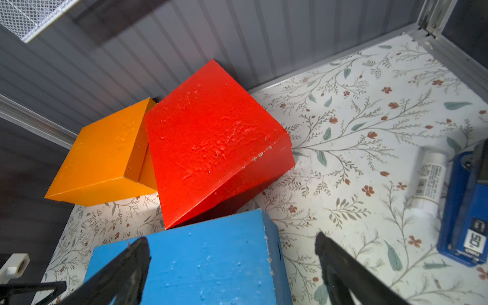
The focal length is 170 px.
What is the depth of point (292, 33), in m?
0.437
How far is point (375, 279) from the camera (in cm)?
6.5
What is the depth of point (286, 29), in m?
0.429
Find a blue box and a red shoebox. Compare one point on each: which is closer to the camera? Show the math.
Blue box: pixel (217, 262), depth ≈ 22.1 cm
Red shoebox: pixel (221, 146), depth ≈ 31.5 cm
Comparison: 22.1 < 31.5
Closer: blue box
